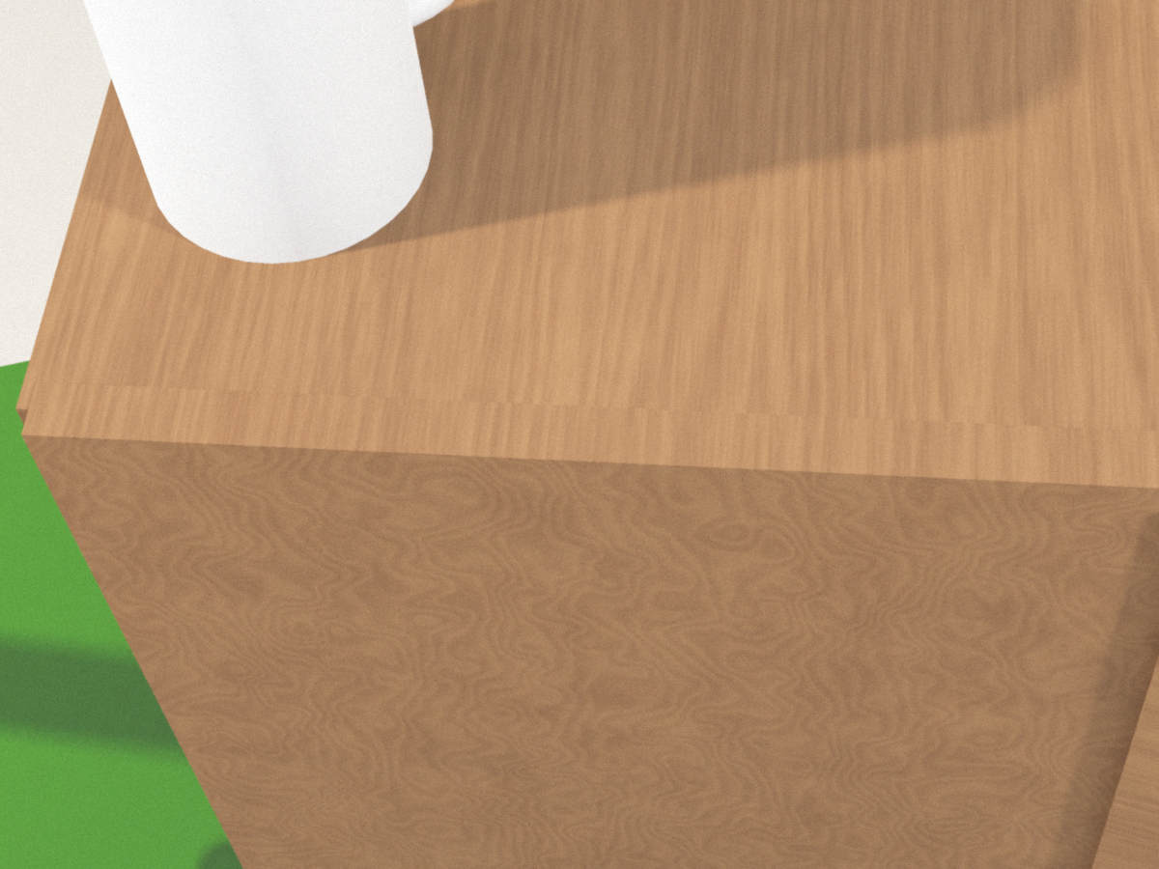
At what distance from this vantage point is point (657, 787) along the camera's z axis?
667 mm

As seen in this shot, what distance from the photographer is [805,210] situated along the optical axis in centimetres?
55.4

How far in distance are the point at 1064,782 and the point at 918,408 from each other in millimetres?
169

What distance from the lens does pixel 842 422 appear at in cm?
51.8

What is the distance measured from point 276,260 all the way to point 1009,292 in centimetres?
18.2

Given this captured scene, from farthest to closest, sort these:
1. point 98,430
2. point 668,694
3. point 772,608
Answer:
point 668,694
point 772,608
point 98,430

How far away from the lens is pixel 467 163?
57.1 centimetres

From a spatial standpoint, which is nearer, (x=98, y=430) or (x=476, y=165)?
(x=98, y=430)

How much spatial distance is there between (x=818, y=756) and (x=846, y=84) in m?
0.19

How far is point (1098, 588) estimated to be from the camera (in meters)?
0.54

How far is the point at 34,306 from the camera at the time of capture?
93.63 inches

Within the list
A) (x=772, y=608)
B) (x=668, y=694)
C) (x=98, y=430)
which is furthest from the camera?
(x=668, y=694)

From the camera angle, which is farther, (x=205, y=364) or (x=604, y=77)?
(x=604, y=77)

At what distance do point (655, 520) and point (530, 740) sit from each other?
13.5cm

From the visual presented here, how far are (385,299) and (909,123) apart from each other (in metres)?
0.14

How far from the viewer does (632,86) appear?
58.1cm

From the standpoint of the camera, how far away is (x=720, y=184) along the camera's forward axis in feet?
1.84

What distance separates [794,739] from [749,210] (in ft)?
0.53

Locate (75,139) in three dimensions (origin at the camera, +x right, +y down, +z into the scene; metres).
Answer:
(-0.571, -0.335, 2.507)

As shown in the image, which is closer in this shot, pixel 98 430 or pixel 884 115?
pixel 98 430

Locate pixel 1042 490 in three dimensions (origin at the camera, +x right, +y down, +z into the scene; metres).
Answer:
(0.106, 0.013, 0.508)

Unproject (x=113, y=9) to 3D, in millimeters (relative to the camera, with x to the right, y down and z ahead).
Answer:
(-104, -95, 493)

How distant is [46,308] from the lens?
55.4 cm
